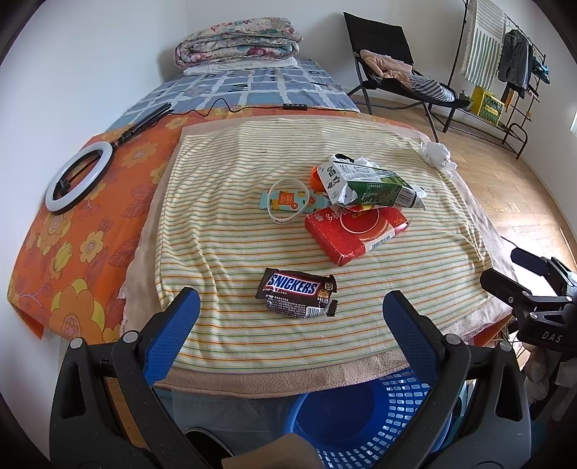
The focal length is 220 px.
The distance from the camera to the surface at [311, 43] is 128.9 cm.
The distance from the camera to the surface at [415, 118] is 145.9 cm.
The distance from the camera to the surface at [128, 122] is 61.5 cm.
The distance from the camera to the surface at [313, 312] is 22.4 cm.
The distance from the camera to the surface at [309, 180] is 35.1 cm.
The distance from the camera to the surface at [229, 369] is 18.5 cm.
